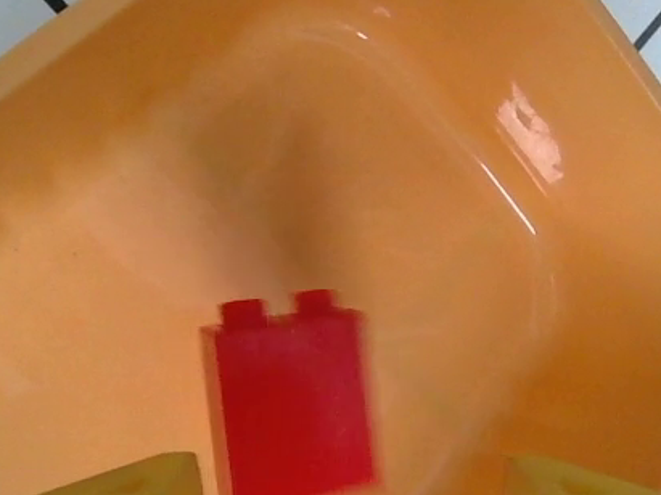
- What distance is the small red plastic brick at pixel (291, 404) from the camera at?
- ~163 mm.
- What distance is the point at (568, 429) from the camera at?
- ~181 mm.
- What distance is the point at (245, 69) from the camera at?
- ~180 mm.
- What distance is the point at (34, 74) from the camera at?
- ~104 mm.
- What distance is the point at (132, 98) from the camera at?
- ~151 mm.
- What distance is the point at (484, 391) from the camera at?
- ~201 mm.
